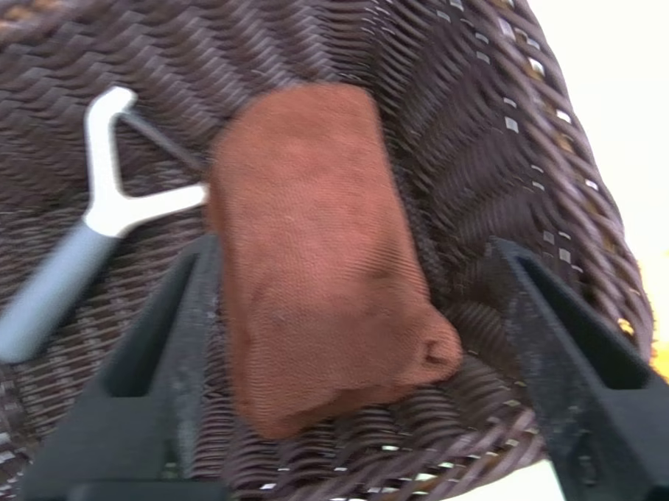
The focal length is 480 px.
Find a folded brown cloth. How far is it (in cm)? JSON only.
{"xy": [311, 251], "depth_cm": 16.8}
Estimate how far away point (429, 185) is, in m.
0.226
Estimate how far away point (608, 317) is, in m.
0.134
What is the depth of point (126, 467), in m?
0.067
